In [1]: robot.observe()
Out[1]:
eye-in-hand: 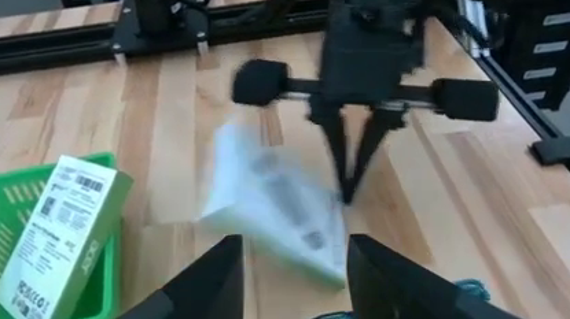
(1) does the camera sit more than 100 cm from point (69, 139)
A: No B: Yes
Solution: A
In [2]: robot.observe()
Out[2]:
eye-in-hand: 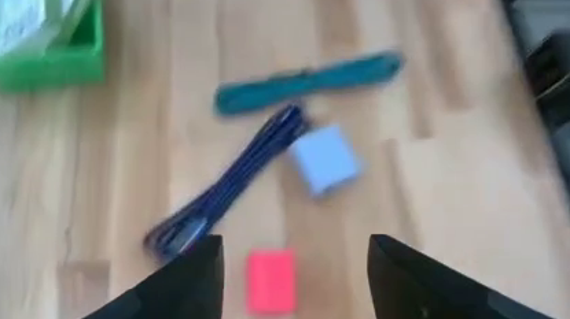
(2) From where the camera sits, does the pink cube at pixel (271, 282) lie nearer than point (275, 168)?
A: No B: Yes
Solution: B
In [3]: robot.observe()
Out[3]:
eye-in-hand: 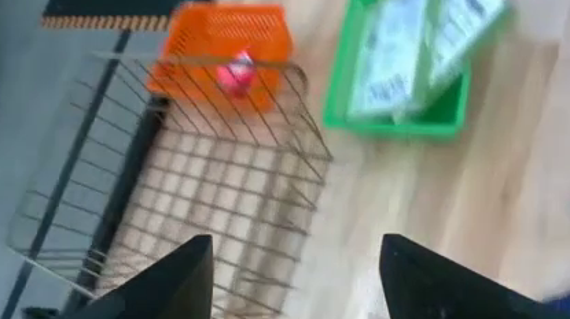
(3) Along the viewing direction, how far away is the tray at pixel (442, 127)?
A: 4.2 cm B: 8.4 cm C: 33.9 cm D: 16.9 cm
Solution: C
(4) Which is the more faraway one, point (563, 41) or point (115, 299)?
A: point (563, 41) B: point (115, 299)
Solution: A
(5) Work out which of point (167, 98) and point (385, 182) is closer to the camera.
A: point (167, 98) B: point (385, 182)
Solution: B
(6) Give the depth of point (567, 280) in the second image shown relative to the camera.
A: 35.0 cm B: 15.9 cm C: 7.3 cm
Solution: A
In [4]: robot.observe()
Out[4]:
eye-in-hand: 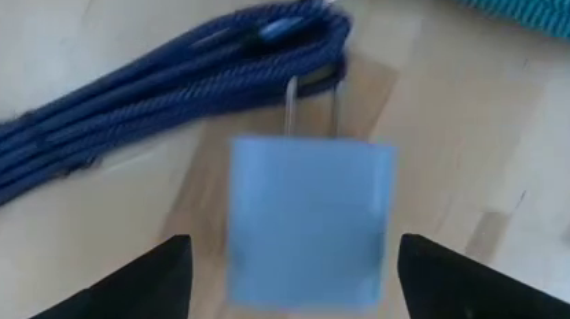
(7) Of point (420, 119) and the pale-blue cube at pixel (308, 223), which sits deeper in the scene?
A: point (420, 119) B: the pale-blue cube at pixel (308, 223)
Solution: A
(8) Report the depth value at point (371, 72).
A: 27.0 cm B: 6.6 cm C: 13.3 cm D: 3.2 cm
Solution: C
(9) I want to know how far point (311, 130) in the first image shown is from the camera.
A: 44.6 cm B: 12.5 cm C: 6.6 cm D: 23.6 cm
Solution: A
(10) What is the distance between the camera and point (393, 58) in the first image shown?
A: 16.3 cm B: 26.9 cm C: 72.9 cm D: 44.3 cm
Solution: B
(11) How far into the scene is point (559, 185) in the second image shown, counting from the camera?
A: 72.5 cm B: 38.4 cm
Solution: B
